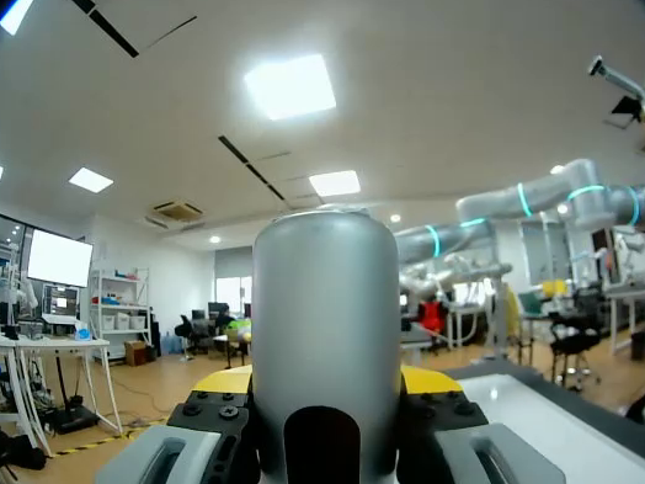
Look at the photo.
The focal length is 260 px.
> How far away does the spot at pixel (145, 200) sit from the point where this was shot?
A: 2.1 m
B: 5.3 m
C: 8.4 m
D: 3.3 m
D
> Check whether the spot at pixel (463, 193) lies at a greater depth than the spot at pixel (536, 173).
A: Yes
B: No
A
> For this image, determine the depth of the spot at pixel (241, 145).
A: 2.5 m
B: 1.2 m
A
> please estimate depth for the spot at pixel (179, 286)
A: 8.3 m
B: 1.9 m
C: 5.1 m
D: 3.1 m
C
